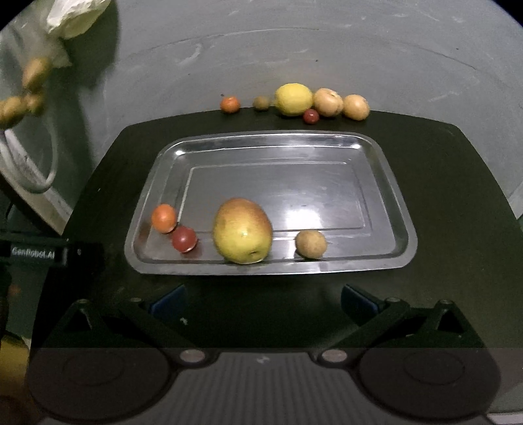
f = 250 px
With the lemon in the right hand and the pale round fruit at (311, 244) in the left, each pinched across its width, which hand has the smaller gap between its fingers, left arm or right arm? left arm
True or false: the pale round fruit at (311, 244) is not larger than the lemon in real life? true
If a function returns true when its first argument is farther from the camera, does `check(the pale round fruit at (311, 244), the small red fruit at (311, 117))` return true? no
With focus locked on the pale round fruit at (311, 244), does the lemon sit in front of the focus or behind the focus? behind the focus
